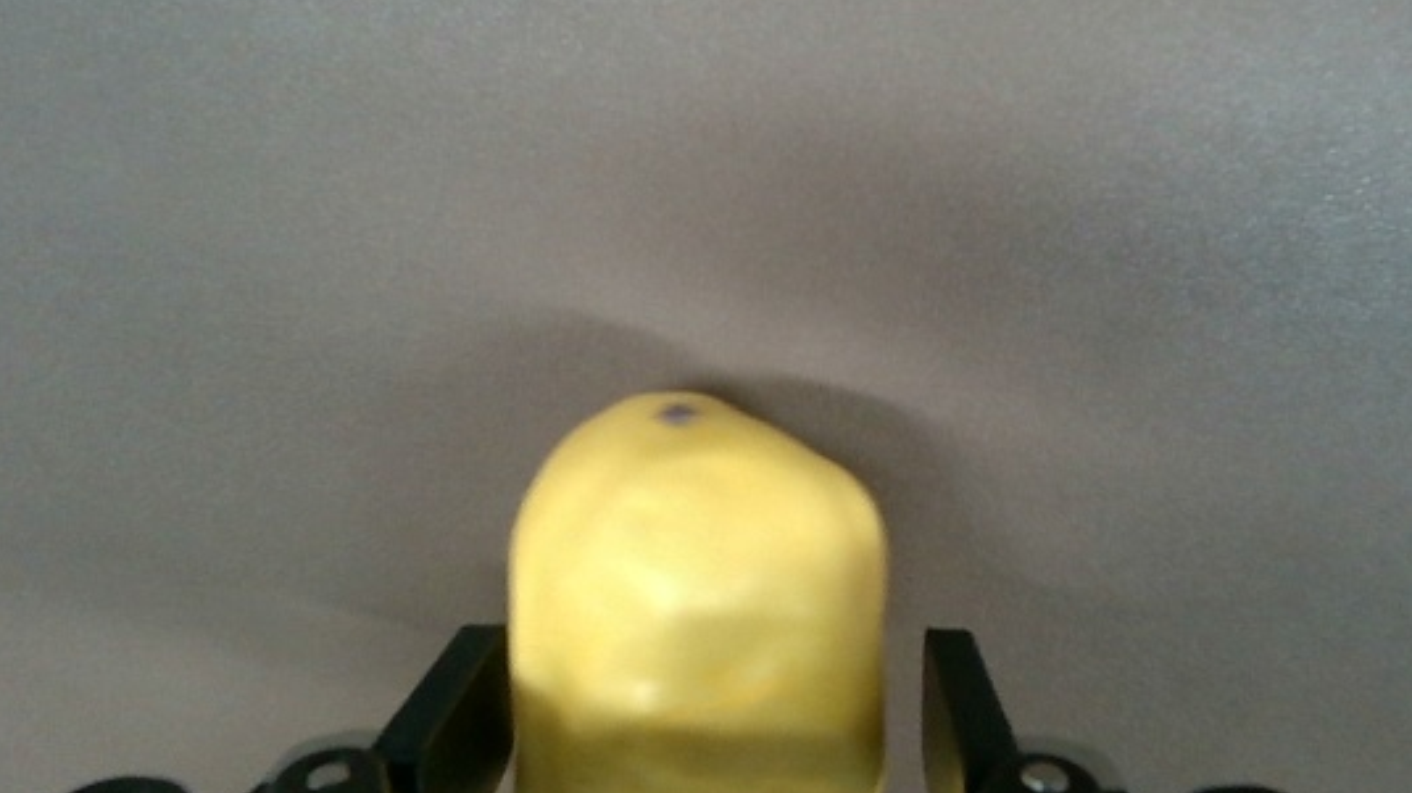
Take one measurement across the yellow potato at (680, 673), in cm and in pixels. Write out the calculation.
True span ≈ 5.1 cm
Edge pixels: (512, 673), (881, 673)
Span in pixels = 881 − 512 = 369 px
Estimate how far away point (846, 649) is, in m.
0.134
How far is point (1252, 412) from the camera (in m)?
0.148
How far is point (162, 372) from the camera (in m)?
0.160
